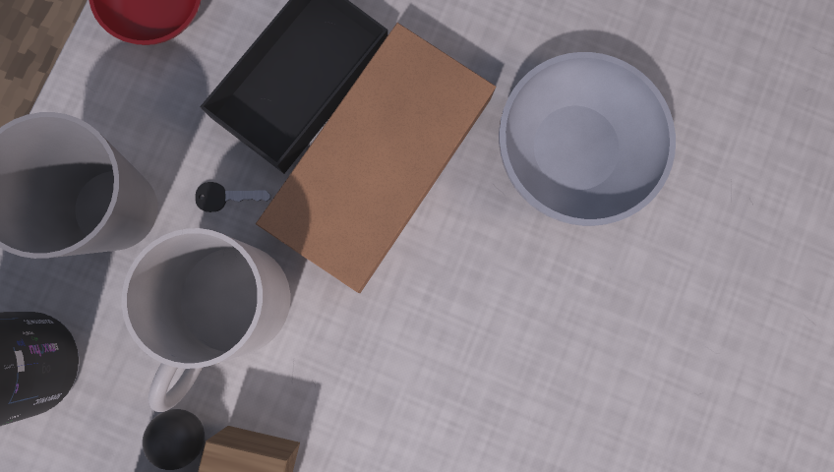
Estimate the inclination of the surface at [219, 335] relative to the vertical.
90°
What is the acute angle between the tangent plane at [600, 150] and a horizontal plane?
0°
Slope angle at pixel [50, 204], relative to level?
82°
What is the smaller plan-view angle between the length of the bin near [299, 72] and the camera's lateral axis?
53°
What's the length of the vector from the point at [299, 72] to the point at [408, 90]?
9 cm
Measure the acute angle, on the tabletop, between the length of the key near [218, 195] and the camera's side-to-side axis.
1°
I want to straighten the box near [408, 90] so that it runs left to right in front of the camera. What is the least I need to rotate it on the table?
56°
